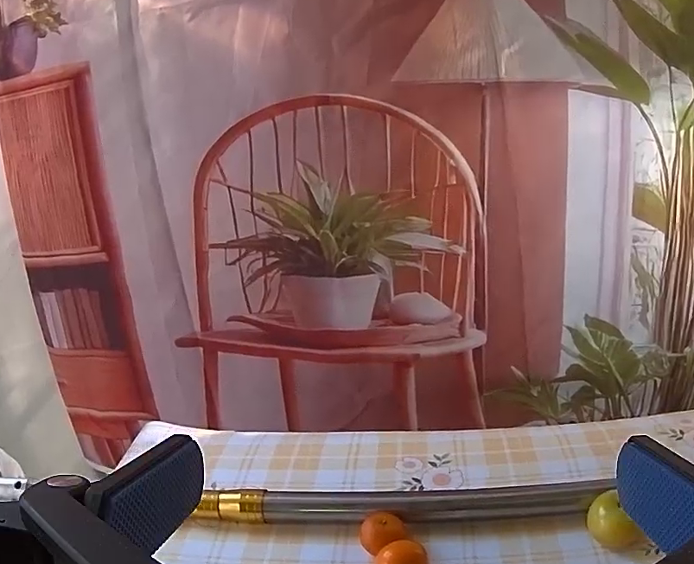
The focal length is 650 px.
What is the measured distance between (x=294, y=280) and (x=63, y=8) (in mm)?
531

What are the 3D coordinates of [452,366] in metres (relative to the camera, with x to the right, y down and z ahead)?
(0.154, 0.124, 0.941)

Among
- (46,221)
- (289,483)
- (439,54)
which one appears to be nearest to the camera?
(289,483)

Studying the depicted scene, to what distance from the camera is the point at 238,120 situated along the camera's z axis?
0.846 meters

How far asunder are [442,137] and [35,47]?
613 mm

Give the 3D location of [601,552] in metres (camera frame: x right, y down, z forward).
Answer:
(0.200, 0.217, 0.458)

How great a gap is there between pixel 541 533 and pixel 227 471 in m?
0.307

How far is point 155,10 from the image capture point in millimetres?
803

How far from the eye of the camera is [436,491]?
0.521m

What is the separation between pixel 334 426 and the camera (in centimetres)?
100.4

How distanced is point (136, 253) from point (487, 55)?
1.886 feet

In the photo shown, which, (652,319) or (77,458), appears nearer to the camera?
(652,319)

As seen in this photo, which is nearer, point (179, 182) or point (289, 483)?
point (289, 483)

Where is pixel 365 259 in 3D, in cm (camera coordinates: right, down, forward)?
(2.5, -3.0, 89.7)

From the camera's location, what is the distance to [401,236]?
878 millimetres

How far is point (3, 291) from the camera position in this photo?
117.1 cm

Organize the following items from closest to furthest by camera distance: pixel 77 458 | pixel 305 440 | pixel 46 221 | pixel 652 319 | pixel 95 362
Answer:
1. pixel 305 440
2. pixel 652 319
3. pixel 46 221
4. pixel 95 362
5. pixel 77 458

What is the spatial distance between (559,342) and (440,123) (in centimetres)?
36.1

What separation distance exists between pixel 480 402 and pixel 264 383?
0.333 meters

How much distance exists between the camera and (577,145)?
793 mm

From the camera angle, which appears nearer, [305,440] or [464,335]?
[305,440]

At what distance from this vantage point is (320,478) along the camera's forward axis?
594 millimetres

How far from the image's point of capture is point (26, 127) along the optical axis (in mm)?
890
